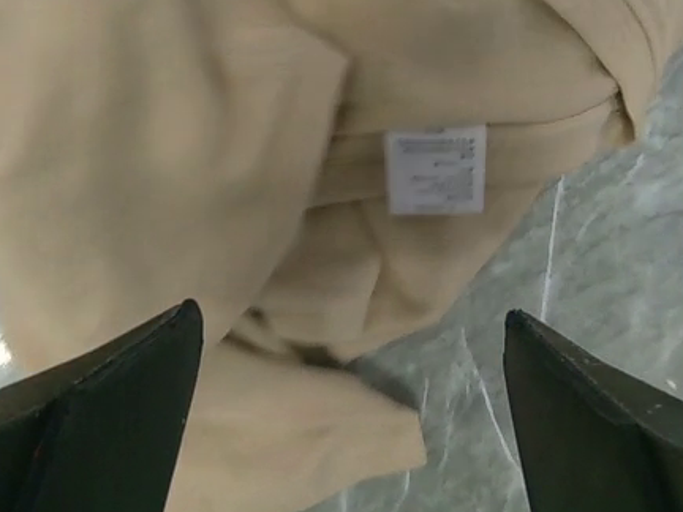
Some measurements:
Which is closer to the camera if you compare pixel <448, 503> and pixel <557, 117>?
(1) pixel <448, 503> (2) pixel <557, 117>
2
Which is closer to the camera if you compare pixel <141, 187> and pixel <101, 473>?
(1) pixel <141, 187> (2) pixel <101, 473>
2
Could you estimate how far pixel <402, 353> is from the camera?
(1) 26.0 cm (2) 13.4 cm (3) 50.6 cm (4) 6.9 cm
1
Checking: how far is pixel <508, 473> from my camera right now?
(1) 11.2 cm (2) 46.9 cm (3) 29.1 cm (4) 18.0 cm
3
Is pixel <522, 248> more than 45 cm from where the picture was taken?
(1) No (2) Yes
1
how far apart pixel <402, 353> and pixel <448, 503>
(1) 30.6 cm (2) 58.7 cm (3) 16.0 cm (4) 8.3 cm
4
